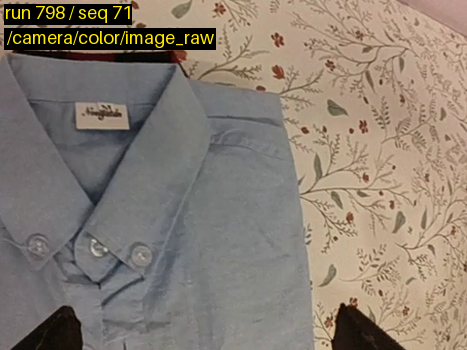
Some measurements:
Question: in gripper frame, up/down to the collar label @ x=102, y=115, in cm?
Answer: 1.7 centimeters up

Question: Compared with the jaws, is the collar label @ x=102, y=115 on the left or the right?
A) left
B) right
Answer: A

